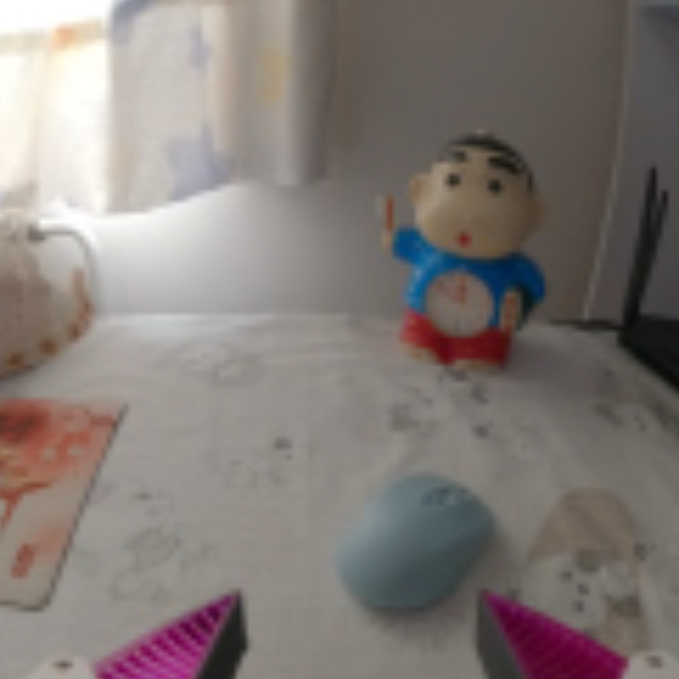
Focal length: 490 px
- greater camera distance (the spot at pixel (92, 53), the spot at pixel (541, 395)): spot at pixel (92, 53)
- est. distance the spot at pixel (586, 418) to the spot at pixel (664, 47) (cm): 66.3
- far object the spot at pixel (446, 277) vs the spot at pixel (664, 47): spot at pixel (664, 47)
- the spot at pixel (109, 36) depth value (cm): 50.0
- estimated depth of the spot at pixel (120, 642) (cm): 19.0
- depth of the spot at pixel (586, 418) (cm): 39.1
